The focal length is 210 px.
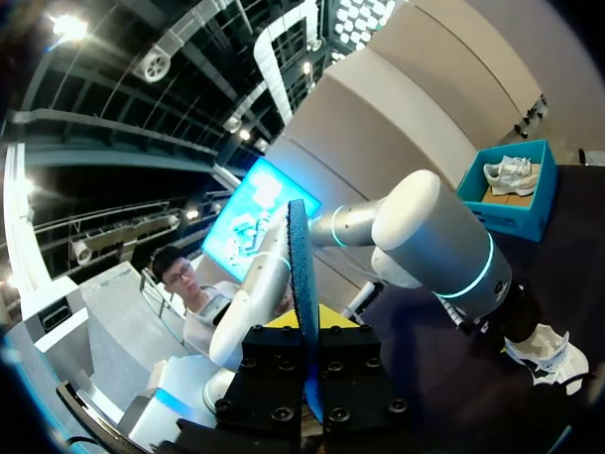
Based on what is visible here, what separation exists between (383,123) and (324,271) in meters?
1.586

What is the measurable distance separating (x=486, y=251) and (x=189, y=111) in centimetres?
647.5

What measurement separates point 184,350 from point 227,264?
1027mm

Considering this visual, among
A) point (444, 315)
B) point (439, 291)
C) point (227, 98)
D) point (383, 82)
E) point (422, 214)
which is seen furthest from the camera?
point (227, 98)

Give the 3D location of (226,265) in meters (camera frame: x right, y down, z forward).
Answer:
(-0.718, 0.357, 1.862)

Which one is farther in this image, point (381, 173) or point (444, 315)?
point (381, 173)

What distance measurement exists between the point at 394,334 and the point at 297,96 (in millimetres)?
7364

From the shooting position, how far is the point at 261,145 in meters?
6.953

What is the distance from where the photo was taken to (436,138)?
1.501m

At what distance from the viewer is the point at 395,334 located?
66.0 centimetres

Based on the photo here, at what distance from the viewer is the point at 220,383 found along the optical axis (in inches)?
13.24

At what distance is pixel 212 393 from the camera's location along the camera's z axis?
33.0 centimetres

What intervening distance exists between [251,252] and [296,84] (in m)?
6.470

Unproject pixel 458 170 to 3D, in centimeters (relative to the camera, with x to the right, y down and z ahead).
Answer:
(147.3, -55.1, 152.6)

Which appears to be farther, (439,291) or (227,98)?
(227,98)

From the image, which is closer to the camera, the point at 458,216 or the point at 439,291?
the point at 458,216

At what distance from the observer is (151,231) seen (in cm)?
601.5

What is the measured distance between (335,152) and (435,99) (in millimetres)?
1291

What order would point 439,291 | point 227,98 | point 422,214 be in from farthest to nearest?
point 227,98
point 439,291
point 422,214

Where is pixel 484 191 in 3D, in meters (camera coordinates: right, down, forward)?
(0.765, -0.153, 0.626)

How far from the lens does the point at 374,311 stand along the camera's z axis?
2.879 feet

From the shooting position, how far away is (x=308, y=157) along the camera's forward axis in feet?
6.129

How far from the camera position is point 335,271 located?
2.222 m
